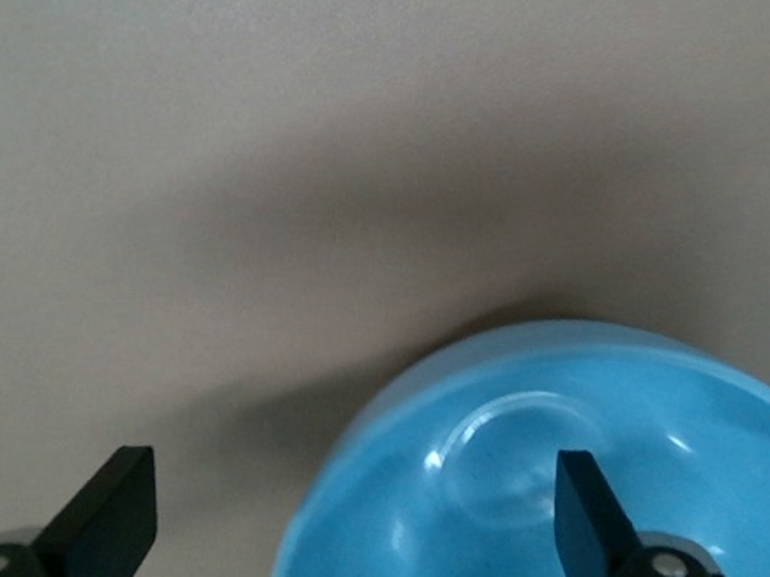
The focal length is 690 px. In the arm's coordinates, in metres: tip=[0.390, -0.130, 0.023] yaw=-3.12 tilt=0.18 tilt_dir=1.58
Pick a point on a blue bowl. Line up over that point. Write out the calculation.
Blue bowl: at (424, 517)
Spot straight below the gripper: (358, 464)
Error right in the picture ≈ 0.016 m
Error up in the picture ≈ -0.029 m
Picture right, in the arm's axes = (cos(yaw), sin(yaw)) = (cos(-3.12), sin(-3.12)) = (-1.000, -0.022)
Picture up, in the arm's axes = (-sin(yaw), cos(yaw)) = (0.022, -1.000)
Move = error right × picture right + error up × picture up = 0.016 × (-1.000, -0.022) + (-0.029) × (0.022, -1.000) = (-0.017, 0.029) m
New position = tip + move = (0.390, -0.130) + (-0.017, 0.029) = (0.373, -0.101) m
Distance to move = √((-0.017)² + 0.029²) = 0.034 m
Lined up before moving (within 0.02 m)? 0.034 ≥ 0.02, so no
